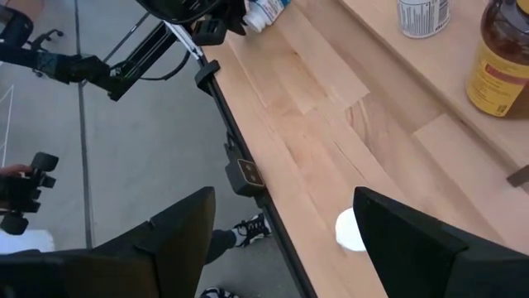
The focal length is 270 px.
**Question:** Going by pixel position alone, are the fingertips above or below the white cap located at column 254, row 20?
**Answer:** Below.

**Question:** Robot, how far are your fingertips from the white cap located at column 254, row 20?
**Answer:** About 0.447 metres.

